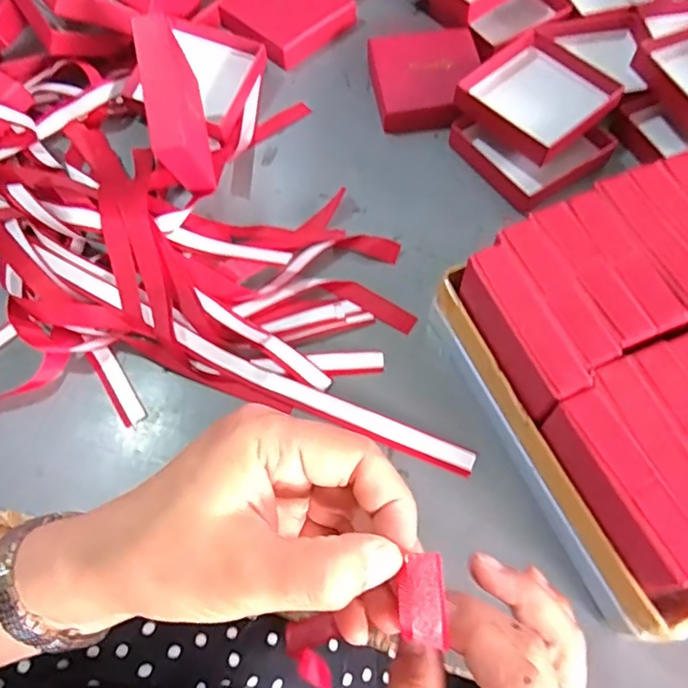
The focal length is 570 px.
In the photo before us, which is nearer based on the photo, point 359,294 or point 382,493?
point 382,493

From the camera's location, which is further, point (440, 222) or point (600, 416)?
point (440, 222)

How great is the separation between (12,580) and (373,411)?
22.3cm

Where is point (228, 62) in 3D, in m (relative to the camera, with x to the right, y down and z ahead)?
(-0.103, -0.250, 0.503)

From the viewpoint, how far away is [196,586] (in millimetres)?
176

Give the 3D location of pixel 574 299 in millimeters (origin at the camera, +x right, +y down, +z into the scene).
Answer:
(120, -23, 295)

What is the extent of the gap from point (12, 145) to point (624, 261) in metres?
0.48

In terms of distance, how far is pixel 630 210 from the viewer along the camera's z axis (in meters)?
0.32

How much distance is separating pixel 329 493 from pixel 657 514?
0.15 m

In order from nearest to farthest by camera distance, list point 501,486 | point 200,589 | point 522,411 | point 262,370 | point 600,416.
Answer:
point 200,589 → point 600,416 → point 522,411 → point 501,486 → point 262,370

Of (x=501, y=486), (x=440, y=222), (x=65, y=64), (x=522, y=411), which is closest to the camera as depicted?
(x=522, y=411)

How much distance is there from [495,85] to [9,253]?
400 millimetres

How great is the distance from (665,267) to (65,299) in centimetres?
37.6

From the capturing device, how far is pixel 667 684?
0.30 m

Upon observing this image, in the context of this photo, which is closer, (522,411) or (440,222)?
(522,411)

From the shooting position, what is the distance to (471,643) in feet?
0.66

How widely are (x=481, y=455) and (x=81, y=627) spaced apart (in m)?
0.23

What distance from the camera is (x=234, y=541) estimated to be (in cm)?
17.7

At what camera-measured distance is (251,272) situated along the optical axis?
41.1 centimetres

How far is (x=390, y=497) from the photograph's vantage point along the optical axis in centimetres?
19.1

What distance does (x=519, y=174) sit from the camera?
440 millimetres

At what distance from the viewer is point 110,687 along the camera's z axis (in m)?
0.37

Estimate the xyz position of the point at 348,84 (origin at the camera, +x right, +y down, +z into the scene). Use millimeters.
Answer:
(4, -232, 504)
